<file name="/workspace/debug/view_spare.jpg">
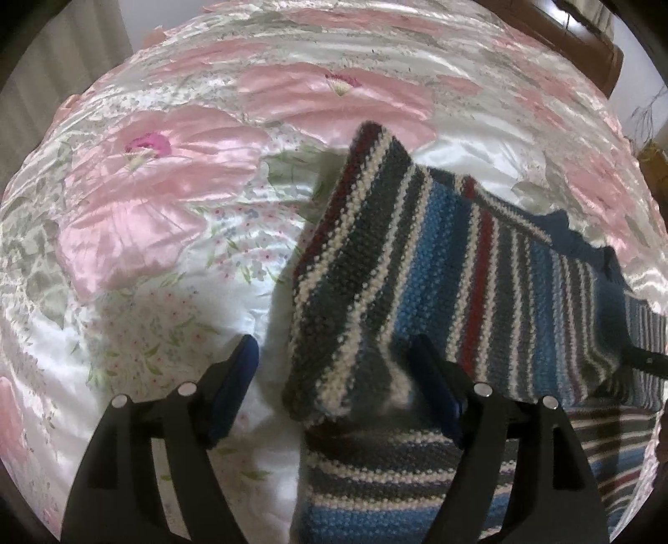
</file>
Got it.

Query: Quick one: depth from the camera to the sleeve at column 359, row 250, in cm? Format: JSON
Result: {"estimate_cm": 13.0}
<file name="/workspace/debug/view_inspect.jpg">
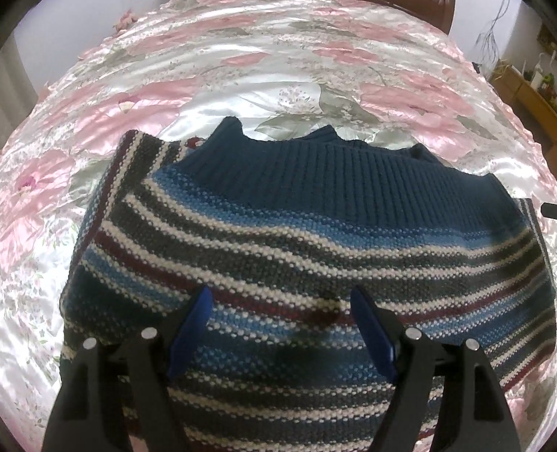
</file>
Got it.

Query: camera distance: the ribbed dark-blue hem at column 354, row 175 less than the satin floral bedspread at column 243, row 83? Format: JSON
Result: {"estimate": true}
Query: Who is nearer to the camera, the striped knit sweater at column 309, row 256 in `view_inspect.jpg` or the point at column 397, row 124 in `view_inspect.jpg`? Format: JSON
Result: {"estimate": "striped knit sweater at column 309, row 256 in `view_inspect.jpg`"}
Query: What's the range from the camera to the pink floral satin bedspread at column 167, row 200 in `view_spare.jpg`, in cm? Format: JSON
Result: {"estimate_cm": 13.7}
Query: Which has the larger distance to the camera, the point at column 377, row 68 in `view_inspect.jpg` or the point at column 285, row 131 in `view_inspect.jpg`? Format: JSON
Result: {"estimate": "point at column 377, row 68 in `view_inspect.jpg`"}
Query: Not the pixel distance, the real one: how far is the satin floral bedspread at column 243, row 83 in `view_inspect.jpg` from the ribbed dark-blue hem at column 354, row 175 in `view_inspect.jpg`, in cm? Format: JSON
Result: {"estimate_cm": 20.8}
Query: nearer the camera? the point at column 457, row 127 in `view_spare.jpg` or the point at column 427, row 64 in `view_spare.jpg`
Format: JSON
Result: {"estimate": "point at column 457, row 127 in `view_spare.jpg`"}
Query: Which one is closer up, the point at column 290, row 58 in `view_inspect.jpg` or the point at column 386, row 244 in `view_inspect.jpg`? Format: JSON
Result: {"estimate": "point at column 386, row 244 in `view_inspect.jpg`"}
